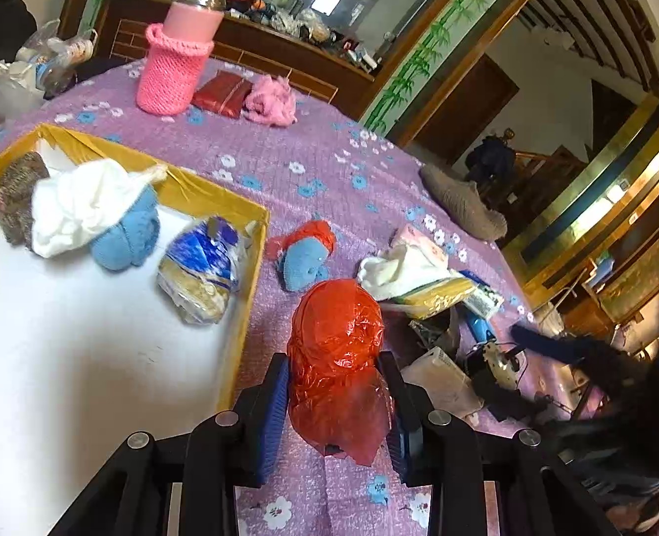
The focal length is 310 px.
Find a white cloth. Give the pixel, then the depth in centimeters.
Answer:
(76, 207), 13.0 centimeters

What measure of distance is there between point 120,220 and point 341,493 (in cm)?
21.1

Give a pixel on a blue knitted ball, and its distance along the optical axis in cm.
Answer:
(128, 237), 15.4 cm

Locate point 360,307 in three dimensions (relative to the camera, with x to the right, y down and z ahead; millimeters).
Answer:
(13, 16, 126)

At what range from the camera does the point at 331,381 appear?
0.358 ft

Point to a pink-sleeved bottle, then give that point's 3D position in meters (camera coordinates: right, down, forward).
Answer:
[180,68], at (-0.173, -0.234, 0.273)

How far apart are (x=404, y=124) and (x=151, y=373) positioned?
4.560ft

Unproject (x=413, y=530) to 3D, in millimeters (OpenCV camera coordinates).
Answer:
(58, 181, 151)

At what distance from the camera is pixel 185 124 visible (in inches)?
12.70

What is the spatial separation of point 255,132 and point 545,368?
23.45 inches

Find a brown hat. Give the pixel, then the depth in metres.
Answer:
[462,202], 0.573 metres

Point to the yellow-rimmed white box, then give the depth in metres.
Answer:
(249, 261), 0.199 metres

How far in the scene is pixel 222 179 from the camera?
0.289 metres

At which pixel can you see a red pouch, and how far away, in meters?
(222,93), 0.389 meters

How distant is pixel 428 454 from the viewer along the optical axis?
67 millimetres

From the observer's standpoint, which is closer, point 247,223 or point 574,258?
point 247,223

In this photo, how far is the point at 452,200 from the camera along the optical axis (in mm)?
581

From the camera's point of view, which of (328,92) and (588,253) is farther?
(588,253)

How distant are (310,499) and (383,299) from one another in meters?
0.172

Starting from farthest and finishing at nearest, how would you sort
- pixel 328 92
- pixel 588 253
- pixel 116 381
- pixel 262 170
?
pixel 588 253, pixel 328 92, pixel 262 170, pixel 116 381

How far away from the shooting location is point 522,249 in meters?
2.245

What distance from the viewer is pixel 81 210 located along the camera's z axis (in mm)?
132

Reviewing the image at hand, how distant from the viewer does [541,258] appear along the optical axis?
6.767 feet
